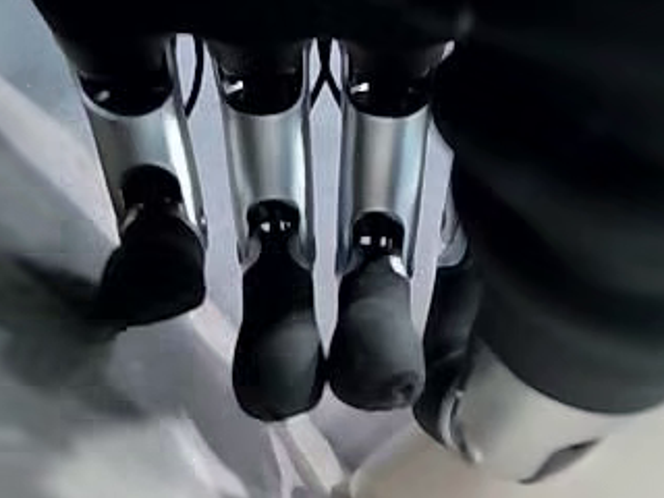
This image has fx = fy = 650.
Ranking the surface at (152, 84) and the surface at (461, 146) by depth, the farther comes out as the surface at (152, 84).
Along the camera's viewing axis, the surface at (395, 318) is thirteen centimetres out.
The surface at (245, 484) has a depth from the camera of eleven centimetres.
